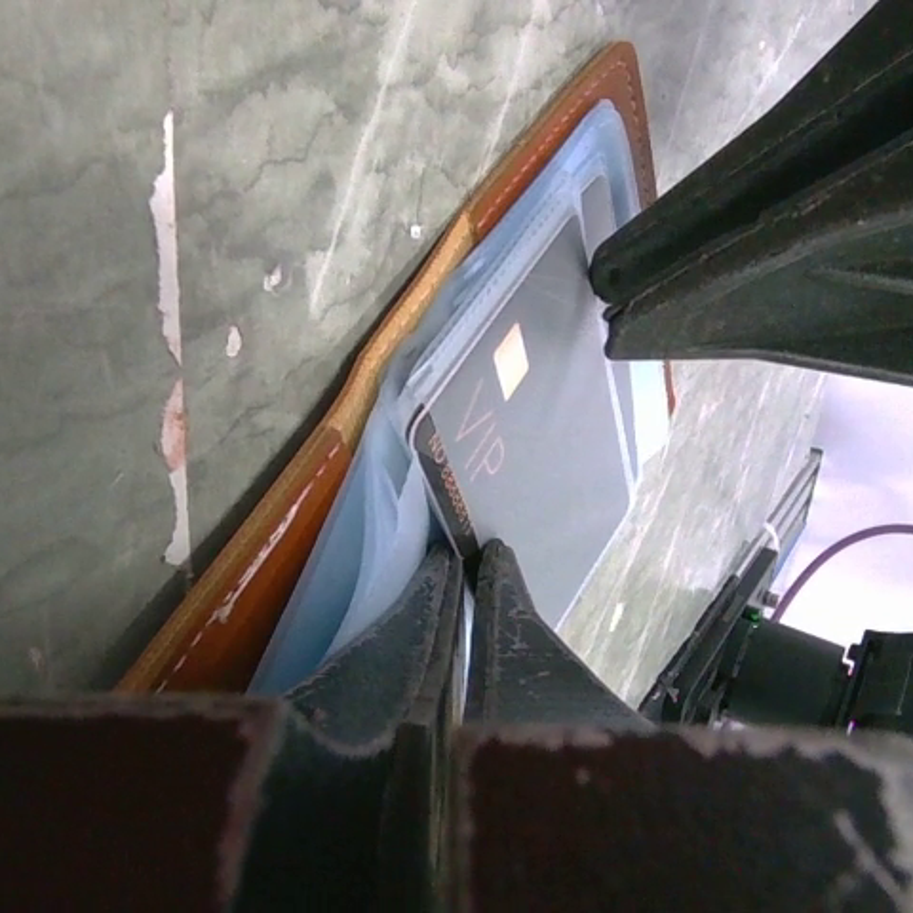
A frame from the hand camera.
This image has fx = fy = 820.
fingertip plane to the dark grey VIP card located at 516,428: 0.019m
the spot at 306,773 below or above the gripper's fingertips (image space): below
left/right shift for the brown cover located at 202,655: 0.031m to the left
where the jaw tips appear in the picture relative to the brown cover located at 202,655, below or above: above
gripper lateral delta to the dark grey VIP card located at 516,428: 0.007m to the right
